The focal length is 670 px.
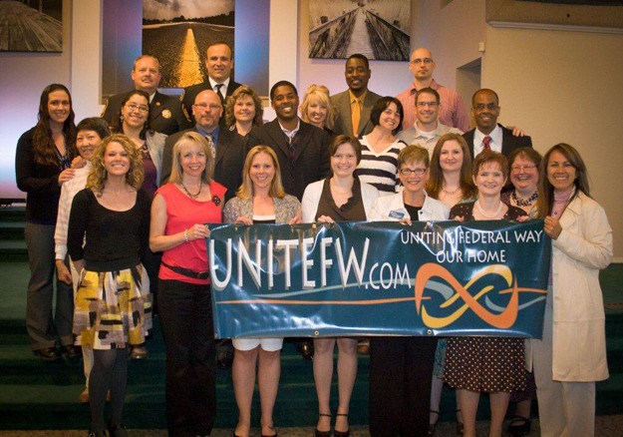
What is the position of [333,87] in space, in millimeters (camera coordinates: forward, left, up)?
(9938, -325, 1946)

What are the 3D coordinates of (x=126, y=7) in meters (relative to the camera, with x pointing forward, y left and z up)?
(9.56, 2.65, 3.01)

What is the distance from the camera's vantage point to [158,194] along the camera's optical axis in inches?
149

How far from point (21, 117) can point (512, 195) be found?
7920 mm

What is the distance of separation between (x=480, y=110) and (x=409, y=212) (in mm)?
1478

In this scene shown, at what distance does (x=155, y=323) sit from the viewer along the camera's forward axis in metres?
5.28

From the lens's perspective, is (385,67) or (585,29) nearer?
(585,29)

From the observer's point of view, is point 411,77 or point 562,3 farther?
point 411,77

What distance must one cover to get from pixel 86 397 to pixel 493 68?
19.2ft

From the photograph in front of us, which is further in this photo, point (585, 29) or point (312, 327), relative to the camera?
point (585, 29)

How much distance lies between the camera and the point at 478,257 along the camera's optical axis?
374 centimetres

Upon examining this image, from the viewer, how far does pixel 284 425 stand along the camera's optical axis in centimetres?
443

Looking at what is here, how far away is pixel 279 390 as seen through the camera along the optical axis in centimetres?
457

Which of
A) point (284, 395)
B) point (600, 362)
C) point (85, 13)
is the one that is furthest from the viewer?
point (85, 13)

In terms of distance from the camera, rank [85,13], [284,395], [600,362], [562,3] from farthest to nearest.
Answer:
[85,13], [562,3], [284,395], [600,362]

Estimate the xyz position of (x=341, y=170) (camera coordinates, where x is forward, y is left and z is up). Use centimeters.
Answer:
(398, -18, 29)

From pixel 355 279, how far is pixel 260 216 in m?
0.68

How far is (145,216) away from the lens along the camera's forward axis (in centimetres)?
382

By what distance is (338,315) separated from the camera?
374cm

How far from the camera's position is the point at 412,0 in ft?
32.0

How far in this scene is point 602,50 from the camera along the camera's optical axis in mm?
8008

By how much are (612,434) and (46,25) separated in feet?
28.8

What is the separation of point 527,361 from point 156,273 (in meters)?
2.37
